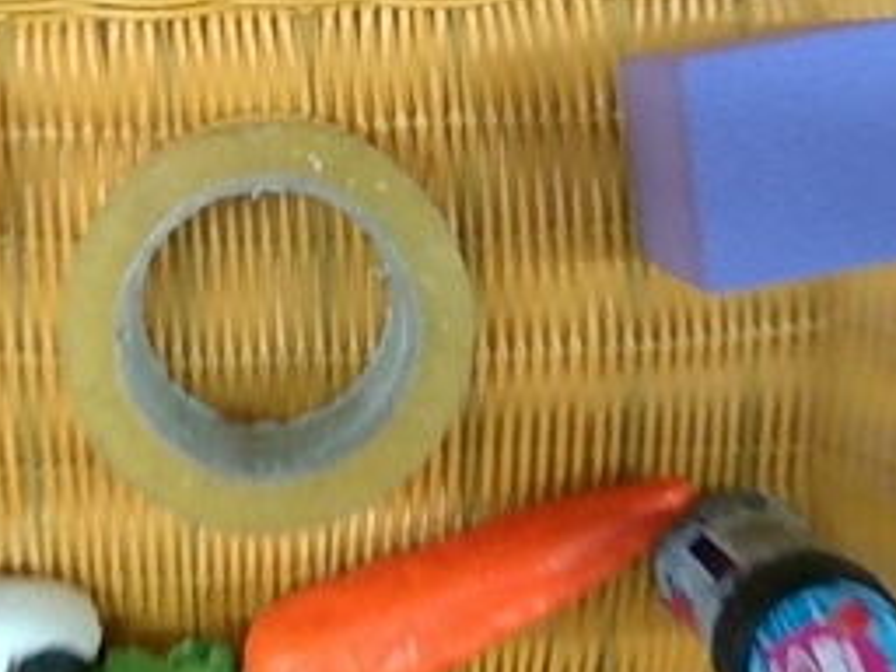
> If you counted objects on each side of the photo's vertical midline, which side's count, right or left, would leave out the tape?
right
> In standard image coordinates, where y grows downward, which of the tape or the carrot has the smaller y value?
the tape
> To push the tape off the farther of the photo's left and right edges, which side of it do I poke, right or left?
left
